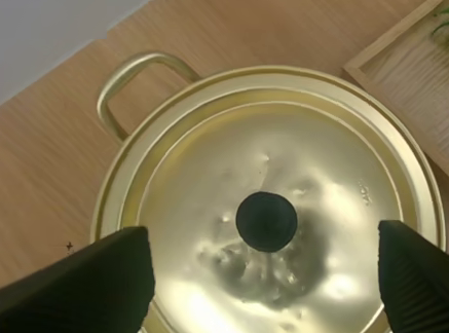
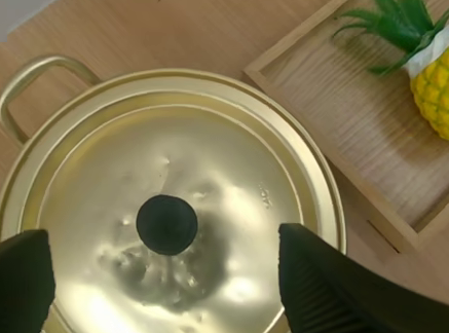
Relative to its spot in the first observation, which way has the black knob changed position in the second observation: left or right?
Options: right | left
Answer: left
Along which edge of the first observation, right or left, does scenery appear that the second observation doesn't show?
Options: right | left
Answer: left
